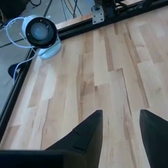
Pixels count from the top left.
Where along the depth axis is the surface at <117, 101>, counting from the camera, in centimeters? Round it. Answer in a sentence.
From where the picture was taken, the surface at <117, 101> is about 40cm away.
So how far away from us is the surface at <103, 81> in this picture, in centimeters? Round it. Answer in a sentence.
Looking through the camera, the surface at <103, 81> is about 46cm away.
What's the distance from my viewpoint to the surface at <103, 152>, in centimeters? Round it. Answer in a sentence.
The depth at the surface at <103, 152> is 33cm.
